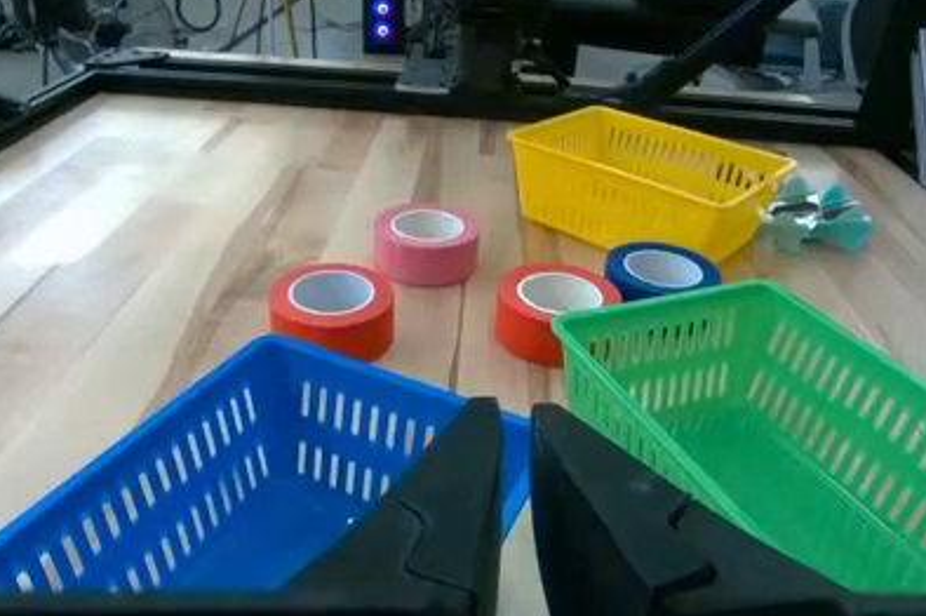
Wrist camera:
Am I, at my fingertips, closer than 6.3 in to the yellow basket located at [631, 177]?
Nope
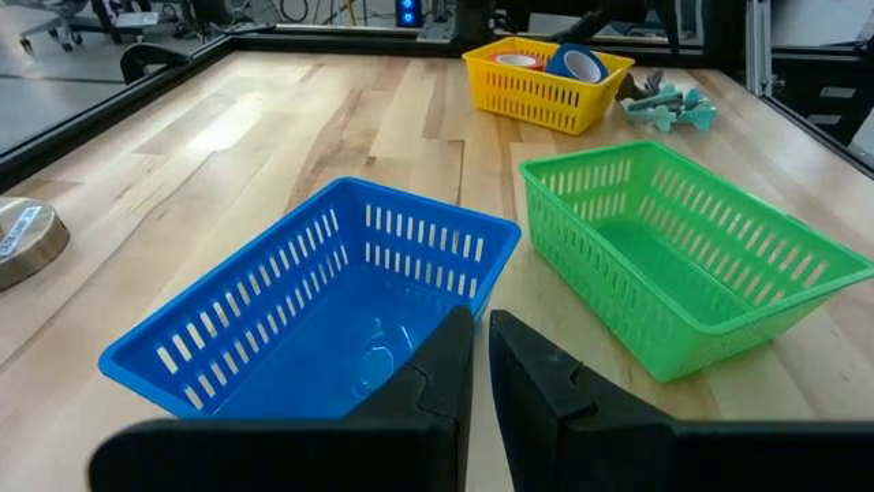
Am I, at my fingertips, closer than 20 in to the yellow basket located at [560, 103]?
Yep
